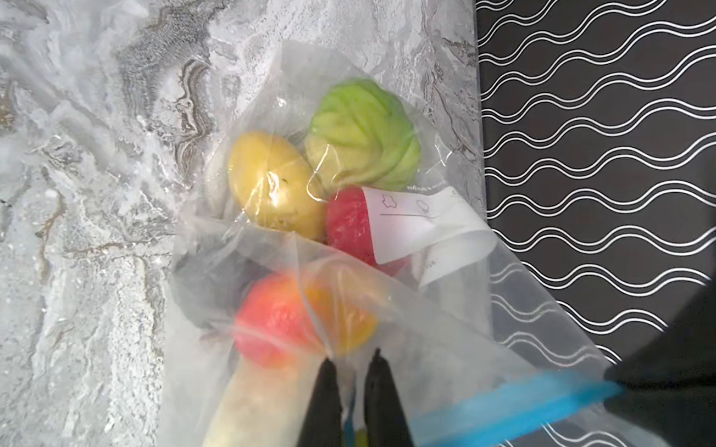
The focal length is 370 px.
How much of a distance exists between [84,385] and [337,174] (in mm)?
184

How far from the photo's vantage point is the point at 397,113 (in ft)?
0.927

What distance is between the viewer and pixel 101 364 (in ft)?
0.724

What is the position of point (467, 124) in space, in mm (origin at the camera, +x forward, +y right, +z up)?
(477, 143, 124)

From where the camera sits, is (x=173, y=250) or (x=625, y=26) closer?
(x=173, y=250)

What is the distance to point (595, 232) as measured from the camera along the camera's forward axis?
0.439 meters

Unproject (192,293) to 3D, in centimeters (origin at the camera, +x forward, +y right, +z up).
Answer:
(24.8, -11.0, -4.2)

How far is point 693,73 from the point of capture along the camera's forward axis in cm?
37.1

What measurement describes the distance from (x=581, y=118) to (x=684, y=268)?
18.0 cm

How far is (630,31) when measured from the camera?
408mm

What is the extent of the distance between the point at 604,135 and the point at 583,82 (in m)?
0.068

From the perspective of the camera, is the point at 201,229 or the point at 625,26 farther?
the point at 625,26

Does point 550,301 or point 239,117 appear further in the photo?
point 550,301

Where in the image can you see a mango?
(297, 314)

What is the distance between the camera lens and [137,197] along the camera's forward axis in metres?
0.231

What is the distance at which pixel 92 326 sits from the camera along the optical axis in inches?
8.55

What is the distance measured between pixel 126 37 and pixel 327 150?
149 millimetres

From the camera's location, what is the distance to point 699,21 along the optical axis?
36.5cm
